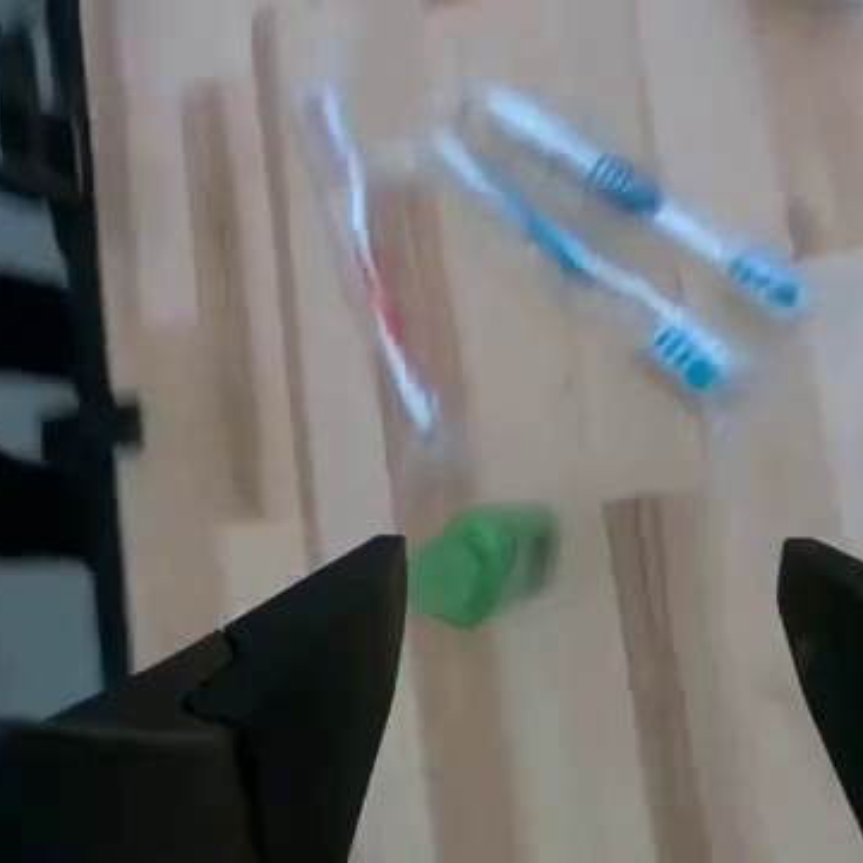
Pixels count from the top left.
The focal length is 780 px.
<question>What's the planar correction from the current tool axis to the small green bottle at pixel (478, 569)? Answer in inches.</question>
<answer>It's 0.9 in left and 2.5 in down in the gripper's frame.</answer>
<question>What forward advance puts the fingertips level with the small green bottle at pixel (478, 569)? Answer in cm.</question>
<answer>10.8 cm more.</answer>
